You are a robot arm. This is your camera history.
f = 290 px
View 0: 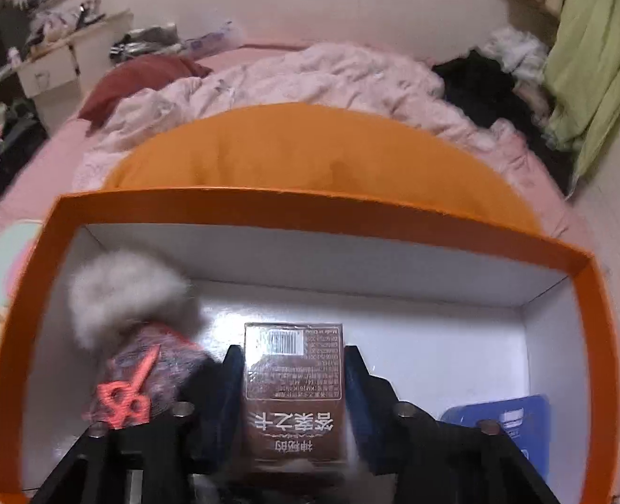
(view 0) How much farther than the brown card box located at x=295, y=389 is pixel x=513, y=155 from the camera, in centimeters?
approx. 43.4 centimeters
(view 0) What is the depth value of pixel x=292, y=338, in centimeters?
approx. 11.7 centimeters
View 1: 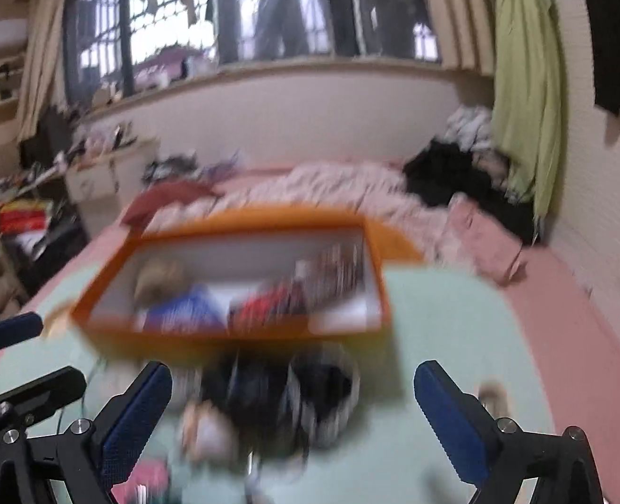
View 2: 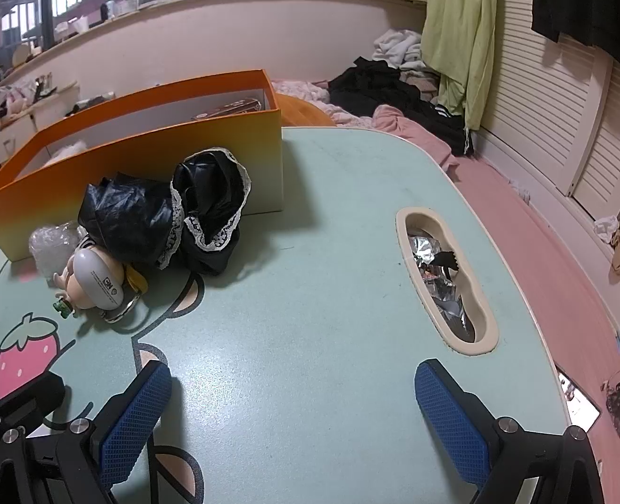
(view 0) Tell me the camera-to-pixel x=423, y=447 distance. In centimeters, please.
approx. 6.4 centimeters
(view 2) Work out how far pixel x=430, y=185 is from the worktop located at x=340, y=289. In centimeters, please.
approx. 13.3 centimeters
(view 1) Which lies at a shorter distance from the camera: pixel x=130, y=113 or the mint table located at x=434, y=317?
the mint table located at x=434, y=317
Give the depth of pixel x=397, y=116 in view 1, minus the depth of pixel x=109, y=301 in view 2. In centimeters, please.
113.6 centimeters
